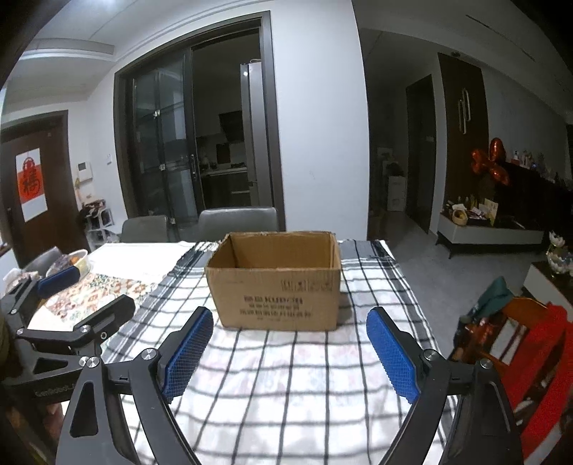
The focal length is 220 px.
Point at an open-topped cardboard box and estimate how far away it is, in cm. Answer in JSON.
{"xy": [275, 290], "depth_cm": 36.4}
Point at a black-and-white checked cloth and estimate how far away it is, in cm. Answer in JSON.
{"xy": [286, 375], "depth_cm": 32.3}
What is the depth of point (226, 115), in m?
3.221
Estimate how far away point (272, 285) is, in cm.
36.0
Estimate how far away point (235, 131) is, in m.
3.400
